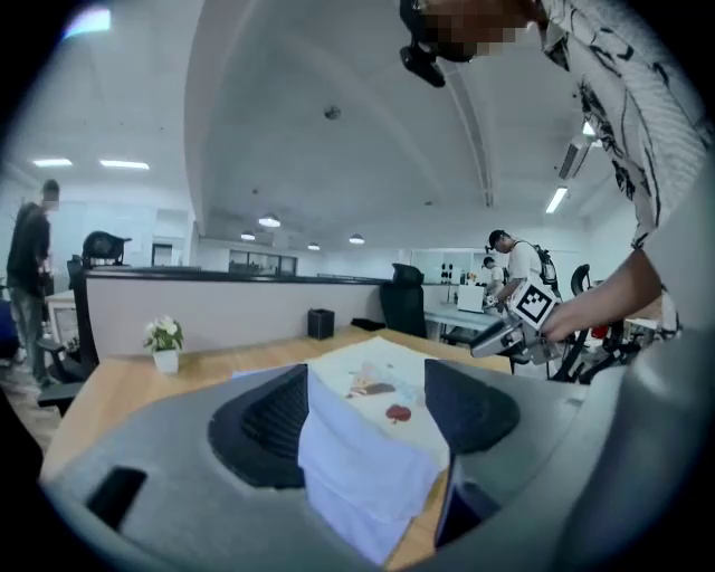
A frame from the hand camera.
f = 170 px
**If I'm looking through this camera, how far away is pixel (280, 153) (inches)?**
109.6 in

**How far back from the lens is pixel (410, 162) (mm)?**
3129 mm

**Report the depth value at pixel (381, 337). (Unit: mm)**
775 mm

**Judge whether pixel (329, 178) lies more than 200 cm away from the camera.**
yes

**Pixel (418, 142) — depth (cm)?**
252.8 cm

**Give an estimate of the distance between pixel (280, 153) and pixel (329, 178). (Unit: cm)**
133.3 cm

